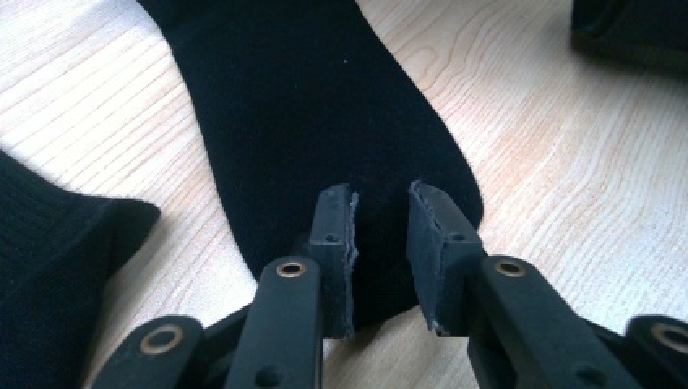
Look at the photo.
<question>How far does the surface at (683, 198) lie from the point of view of this shot? Answer in millimetres.</question>
<answer>Approximately 118mm.</answer>
<question>Compute the depth of the surface at (54, 260) in camera coordinates. Answer in millimetres.</question>
<answer>Approximately 99mm.</answer>
<question>Determine whether the surface at (354, 60) is positioned at a distance of less than 81mm from the camera.</question>
<answer>No.</answer>
